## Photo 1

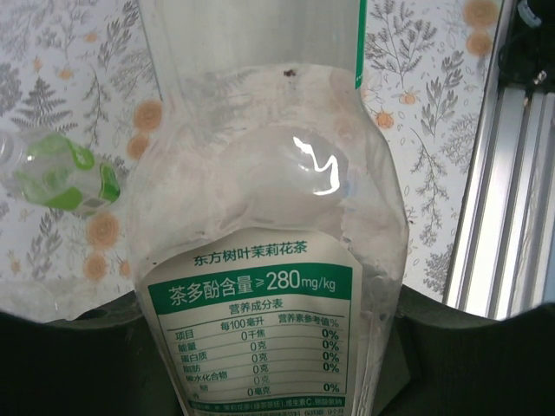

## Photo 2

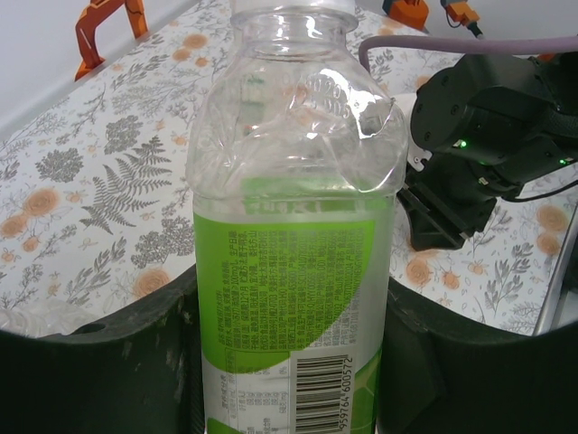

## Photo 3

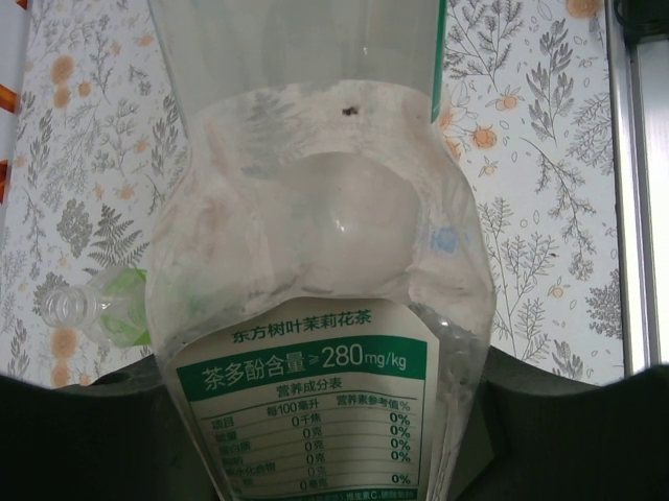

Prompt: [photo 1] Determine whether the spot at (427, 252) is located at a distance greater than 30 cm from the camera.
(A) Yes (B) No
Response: (A) Yes

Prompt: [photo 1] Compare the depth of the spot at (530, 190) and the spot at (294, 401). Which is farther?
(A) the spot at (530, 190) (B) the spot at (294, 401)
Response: (A) the spot at (530, 190)

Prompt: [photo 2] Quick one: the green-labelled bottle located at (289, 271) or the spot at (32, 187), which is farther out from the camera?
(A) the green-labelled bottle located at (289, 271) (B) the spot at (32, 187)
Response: (B) the spot at (32, 187)

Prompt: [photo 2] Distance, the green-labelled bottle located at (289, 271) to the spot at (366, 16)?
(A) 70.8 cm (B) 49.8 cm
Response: (A) 70.8 cm

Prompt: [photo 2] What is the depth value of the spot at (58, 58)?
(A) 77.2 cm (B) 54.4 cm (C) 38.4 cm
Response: (B) 54.4 cm

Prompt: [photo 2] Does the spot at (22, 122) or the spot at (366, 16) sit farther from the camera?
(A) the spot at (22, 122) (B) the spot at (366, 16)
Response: (B) the spot at (366, 16)

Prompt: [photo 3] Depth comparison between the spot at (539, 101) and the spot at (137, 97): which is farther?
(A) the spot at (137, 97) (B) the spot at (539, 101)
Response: (A) the spot at (137, 97)

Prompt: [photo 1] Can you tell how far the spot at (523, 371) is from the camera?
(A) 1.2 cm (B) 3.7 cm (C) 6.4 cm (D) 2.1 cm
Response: (B) 3.7 cm

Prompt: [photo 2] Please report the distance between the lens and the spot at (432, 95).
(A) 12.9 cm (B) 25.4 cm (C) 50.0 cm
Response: (B) 25.4 cm

